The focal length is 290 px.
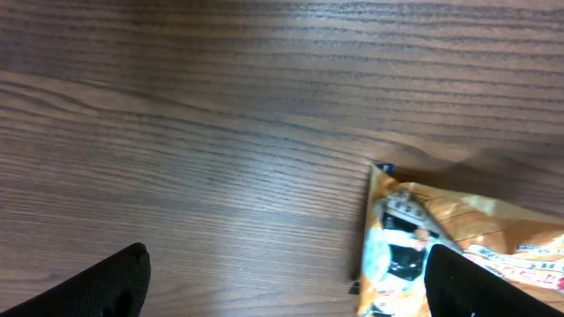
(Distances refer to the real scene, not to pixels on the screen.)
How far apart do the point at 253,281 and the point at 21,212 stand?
0.172 metres

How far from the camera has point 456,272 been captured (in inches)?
2.98

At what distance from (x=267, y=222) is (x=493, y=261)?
140 mm

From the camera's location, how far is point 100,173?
178 millimetres

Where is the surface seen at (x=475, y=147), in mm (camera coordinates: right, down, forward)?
(120, -8, 177)

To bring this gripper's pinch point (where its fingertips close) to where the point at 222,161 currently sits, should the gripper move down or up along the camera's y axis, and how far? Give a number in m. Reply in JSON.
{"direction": "up", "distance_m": 0.032}

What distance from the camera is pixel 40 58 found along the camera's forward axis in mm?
141

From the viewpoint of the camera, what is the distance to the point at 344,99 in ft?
0.517

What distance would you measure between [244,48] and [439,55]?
0.328 feet

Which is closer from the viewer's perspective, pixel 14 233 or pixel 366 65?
pixel 366 65

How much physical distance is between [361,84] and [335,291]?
185 millimetres

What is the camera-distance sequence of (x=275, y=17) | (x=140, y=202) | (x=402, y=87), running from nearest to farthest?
(x=275, y=17) < (x=402, y=87) < (x=140, y=202)

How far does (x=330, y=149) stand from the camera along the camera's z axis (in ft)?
0.571

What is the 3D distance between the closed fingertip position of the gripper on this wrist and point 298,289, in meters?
0.171

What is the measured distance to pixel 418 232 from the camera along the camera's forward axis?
0.174 m

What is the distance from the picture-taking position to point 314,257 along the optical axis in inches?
8.89

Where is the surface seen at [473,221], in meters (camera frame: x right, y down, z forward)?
(0.111, 0.036, 0.166)

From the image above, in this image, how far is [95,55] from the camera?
14.1 centimetres

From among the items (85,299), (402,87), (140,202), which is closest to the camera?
(85,299)

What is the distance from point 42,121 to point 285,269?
0.190 metres

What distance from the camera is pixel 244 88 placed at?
0.153 meters

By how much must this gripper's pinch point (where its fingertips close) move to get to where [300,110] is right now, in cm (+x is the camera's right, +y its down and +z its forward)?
(1.1, -6.1, 6.5)

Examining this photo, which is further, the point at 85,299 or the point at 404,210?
the point at 404,210

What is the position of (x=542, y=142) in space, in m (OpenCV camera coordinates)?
(0.162, -0.011, 0.177)

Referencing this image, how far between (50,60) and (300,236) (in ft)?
0.596

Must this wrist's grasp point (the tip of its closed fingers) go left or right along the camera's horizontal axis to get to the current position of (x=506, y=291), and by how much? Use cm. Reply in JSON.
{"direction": "right", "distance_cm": 5.3}
